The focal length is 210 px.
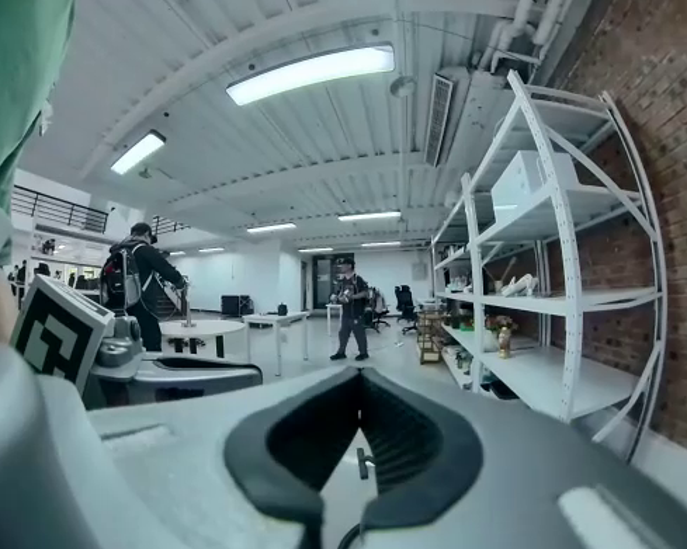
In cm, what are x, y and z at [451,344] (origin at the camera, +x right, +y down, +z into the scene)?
(150.7, 101.2, 269.6)

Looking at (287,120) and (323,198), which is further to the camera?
(323,198)

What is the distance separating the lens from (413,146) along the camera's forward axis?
7.613ft

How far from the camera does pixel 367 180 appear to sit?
10.464ft

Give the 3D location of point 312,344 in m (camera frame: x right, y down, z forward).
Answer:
(-0.619, 1.392, 4.102)

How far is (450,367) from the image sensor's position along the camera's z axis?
2.158m

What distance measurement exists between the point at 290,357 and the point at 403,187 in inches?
131.62

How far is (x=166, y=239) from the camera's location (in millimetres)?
5260

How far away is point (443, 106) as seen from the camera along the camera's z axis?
1347 millimetres

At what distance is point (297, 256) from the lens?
5.522 metres

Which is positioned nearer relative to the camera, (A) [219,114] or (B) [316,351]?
(A) [219,114]

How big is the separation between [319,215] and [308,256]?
1.201m

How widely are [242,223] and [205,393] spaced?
5673 mm

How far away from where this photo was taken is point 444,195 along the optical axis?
11.823ft

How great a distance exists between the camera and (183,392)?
0.123m

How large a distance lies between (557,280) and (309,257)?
16.535 ft

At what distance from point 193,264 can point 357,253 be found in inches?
191.41

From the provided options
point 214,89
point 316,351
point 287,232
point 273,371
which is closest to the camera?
point 214,89

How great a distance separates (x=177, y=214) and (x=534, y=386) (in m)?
5.684

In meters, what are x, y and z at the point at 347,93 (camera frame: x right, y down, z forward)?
(0.010, -1.657, 1.558)

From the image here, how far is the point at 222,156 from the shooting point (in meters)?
2.412

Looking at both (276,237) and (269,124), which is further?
(276,237)

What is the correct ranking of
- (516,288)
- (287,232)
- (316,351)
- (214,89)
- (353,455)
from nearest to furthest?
(516,288)
(353,455)
(214,89)
(316,351)
(287,232)
